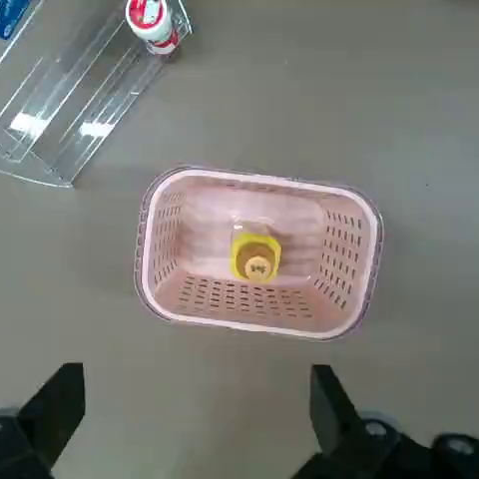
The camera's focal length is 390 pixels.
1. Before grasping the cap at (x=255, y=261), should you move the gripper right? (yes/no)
Yes
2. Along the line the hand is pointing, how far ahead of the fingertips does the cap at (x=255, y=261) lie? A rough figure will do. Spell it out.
Two hundred seventy-six millimetres
